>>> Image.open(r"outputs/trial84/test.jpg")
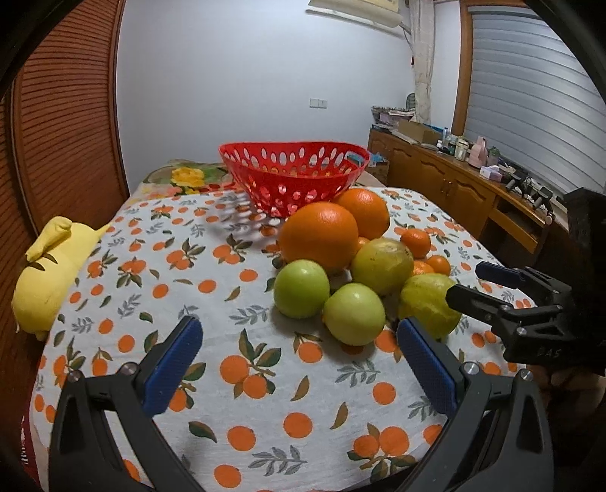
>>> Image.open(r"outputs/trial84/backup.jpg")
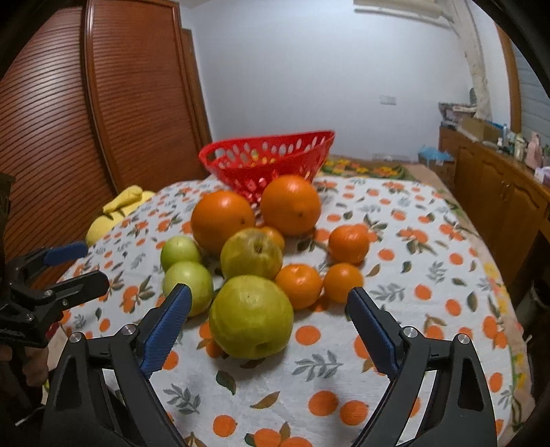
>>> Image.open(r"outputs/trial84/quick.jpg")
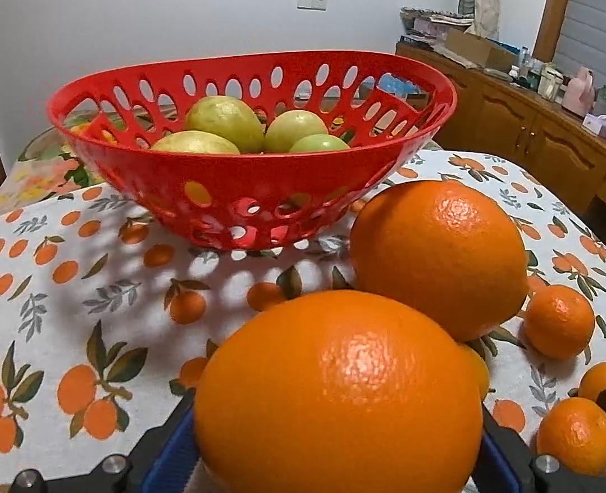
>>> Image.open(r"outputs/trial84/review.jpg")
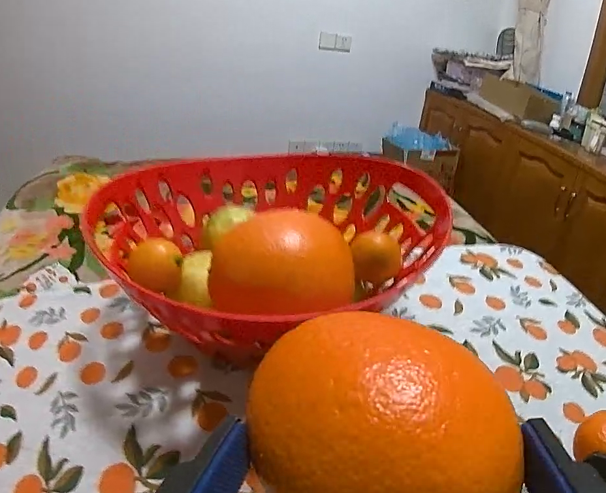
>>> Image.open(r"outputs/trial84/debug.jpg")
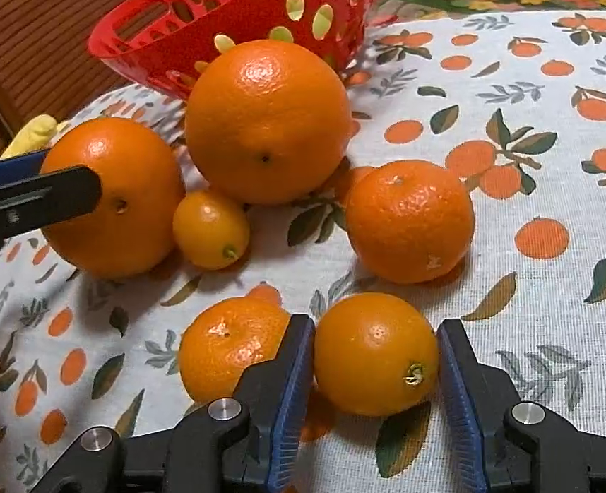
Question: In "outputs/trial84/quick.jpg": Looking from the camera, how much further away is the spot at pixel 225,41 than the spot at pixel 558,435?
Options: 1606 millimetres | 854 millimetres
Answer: 1606 millimetres

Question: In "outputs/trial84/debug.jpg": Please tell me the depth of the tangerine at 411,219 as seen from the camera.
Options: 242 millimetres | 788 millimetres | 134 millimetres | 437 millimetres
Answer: 134 millimetres

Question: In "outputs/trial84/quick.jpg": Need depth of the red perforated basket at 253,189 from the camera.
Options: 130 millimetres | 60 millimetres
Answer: 130 millimetres

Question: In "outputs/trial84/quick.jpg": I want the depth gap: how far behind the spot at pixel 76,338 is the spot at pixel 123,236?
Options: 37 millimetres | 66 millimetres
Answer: 66 millimetres

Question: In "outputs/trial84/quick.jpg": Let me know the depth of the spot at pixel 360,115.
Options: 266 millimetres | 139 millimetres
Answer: 266 millimetres

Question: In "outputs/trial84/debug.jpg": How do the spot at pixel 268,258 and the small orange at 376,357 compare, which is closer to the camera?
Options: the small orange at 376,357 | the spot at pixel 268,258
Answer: the small orange at 376,357

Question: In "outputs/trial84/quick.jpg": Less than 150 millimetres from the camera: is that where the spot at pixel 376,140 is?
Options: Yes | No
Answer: No

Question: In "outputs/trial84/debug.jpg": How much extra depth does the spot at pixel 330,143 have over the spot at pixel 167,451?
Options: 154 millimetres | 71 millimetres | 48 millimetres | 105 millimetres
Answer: 105 millimetres

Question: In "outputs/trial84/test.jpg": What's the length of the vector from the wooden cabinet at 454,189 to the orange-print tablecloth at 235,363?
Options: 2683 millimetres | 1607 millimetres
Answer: 1607 millimetres

